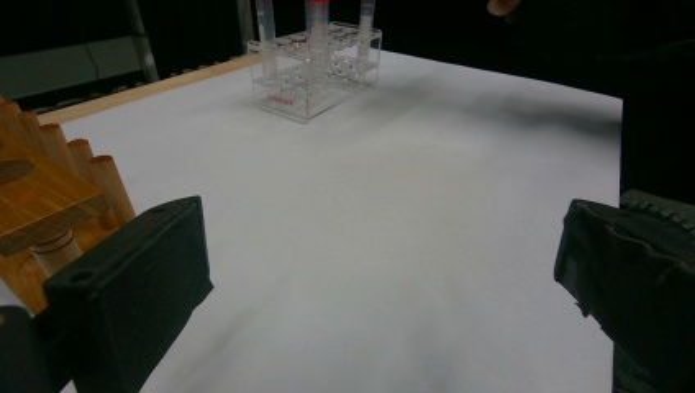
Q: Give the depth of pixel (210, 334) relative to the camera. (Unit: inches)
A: 7.2 inches
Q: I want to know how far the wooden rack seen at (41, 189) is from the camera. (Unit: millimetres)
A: 138 millimetres
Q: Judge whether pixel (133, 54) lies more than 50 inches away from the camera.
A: yep
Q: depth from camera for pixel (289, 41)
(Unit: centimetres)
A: 41.2 centimetres
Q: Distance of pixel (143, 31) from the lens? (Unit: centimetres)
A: 157.8 centimetres
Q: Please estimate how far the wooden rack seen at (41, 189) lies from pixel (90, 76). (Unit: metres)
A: 1.783 metres
